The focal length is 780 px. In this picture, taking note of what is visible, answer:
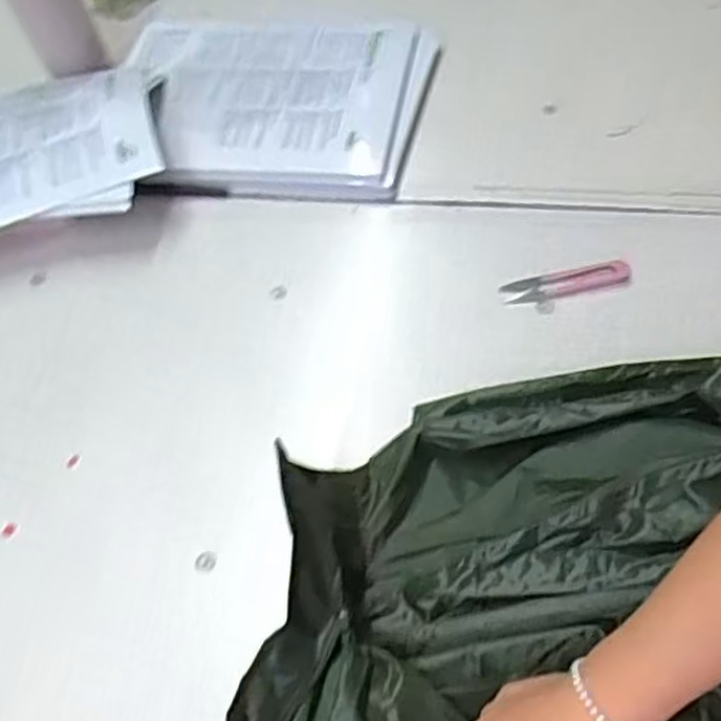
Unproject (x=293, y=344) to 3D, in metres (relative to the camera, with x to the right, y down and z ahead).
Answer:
(-0.053, -0.011, 0.651)

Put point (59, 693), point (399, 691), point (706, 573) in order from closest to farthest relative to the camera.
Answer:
point (706, 573) < point (399, 691) < point (59, 693)

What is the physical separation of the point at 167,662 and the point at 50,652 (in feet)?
0.28

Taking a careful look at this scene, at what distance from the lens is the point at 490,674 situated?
0.45 meters

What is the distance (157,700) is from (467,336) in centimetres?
34.8

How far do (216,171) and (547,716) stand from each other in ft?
1.83

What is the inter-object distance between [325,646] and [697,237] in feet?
1.50

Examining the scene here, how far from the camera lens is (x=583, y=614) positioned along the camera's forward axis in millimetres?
447

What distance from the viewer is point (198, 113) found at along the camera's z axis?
0.77 m

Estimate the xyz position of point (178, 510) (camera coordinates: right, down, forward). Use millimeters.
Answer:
(-131, 111, 567)

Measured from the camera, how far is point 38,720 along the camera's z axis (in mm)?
507

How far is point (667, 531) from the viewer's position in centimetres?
45.1

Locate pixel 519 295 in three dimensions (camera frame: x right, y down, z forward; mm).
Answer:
(130, -52, 634)

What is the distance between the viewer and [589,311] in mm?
618

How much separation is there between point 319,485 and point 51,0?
570 mm

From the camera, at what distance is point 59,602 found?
54.7 centimetres

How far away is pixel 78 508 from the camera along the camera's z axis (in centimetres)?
58.4

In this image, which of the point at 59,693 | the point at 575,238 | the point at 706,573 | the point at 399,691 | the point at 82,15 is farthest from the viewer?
the point at 82,15

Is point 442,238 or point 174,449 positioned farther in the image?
point 442,238

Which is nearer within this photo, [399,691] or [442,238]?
[399,691]

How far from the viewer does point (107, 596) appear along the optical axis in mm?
543

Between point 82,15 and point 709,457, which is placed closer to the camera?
point 709,457

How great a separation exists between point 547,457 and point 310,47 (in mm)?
501
